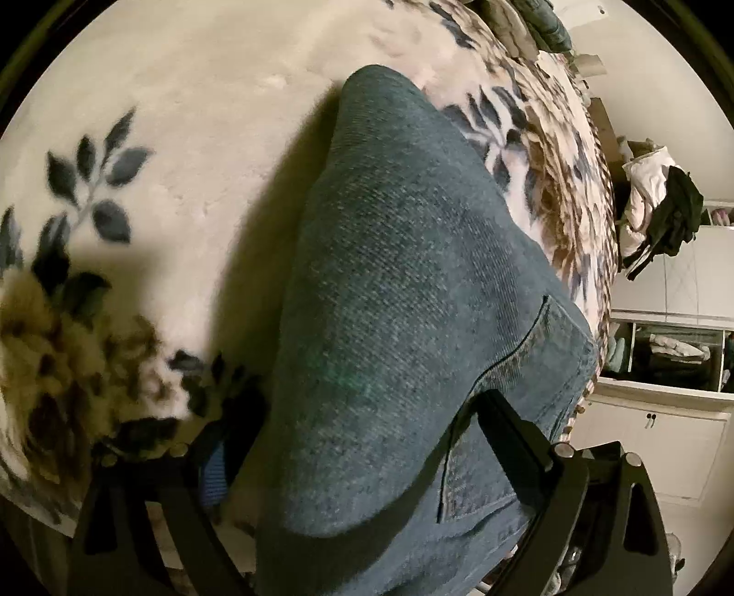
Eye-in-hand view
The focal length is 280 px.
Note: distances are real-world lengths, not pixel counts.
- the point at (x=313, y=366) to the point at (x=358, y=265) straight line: 1 inch
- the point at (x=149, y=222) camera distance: 3 inches
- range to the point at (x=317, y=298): 3 inches
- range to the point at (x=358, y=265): 3 inches
